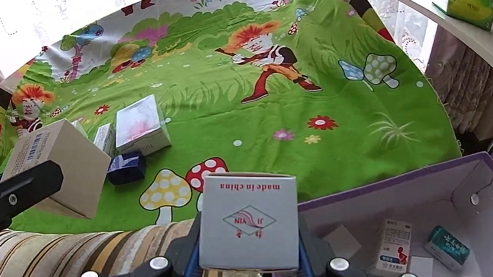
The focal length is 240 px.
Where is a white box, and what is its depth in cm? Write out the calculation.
Pixel: (250, 210)
Endpoints: (200, 221), (297, 222)
Size in the image = √((297 - 200)² + (222 - 221)²) = 97 px
Actual size ≈ 3.9 cm
Distance from the camera = focal length × actual size / size in the image = 240 × 3.9 / 97 = 9.6 cm
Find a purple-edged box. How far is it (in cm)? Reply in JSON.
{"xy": [438, 201], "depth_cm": 28.9}
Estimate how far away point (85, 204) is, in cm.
12.7
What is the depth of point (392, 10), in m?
0.53
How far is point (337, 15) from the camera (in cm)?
35.2
